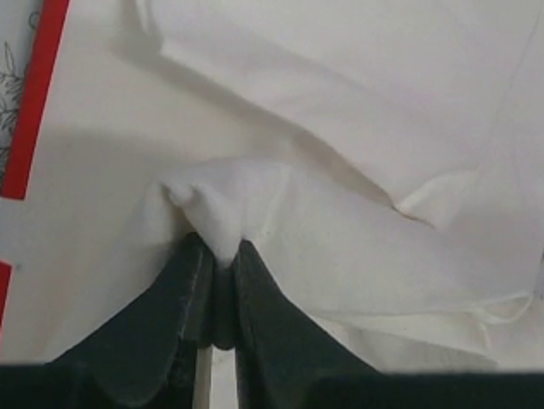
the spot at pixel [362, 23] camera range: 10 inches.
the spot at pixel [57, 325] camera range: 9 inches.
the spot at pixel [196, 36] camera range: 8 inches.
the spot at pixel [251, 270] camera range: 5 inches.
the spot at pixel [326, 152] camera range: 10 inches.
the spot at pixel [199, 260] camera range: 5 inches.
